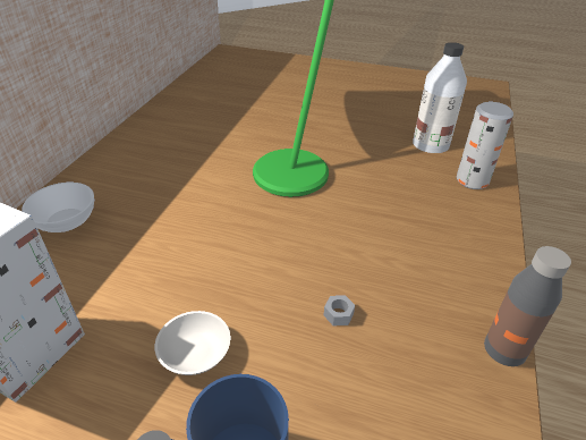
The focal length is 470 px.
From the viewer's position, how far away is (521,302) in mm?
463

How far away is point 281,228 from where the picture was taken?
689 mm

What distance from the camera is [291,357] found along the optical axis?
0.522 metres

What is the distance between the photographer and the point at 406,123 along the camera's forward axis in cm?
94.0

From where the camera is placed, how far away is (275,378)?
50.2 cm

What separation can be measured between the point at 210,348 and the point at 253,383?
12.8cm

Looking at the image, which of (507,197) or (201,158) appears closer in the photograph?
(507,197)

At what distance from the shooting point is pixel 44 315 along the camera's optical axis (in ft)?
1.557

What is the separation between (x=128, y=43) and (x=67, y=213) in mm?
383

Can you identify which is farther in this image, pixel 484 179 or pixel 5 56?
pixel 484 179

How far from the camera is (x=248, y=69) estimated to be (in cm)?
113.3

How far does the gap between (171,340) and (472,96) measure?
0.843 meters

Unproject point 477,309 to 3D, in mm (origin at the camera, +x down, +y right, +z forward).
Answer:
(110, 228, 580)

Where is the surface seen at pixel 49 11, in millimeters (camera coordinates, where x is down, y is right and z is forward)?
(-314, -368, 696)

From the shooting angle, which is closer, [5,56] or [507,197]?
[5,56]

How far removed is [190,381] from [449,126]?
0.605 m

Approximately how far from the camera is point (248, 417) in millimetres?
452
